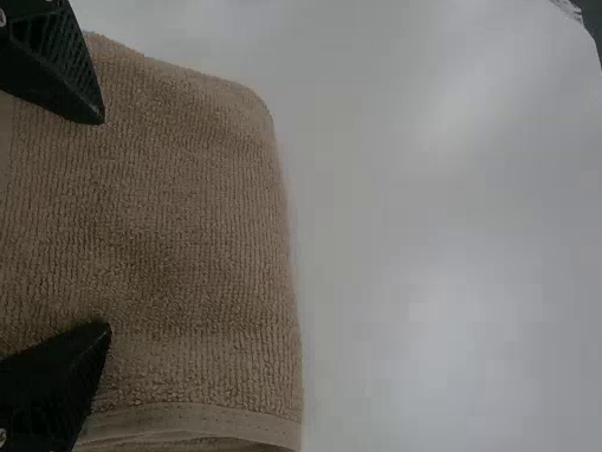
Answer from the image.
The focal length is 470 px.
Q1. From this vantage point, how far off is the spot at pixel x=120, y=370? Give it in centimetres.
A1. Close to 16.6 centimetres.

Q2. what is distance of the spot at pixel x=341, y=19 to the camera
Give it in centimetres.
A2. It's about 42.8 centimetres away.

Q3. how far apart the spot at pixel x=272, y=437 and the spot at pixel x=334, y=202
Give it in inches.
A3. Somewhere around 6.4 inches.

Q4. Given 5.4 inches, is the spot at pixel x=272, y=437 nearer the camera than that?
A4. nope

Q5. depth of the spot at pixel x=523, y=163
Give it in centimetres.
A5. It's about 43.8 centimetres away.

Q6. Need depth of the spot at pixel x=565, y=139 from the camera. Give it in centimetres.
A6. It's 50.3 centimetres away.

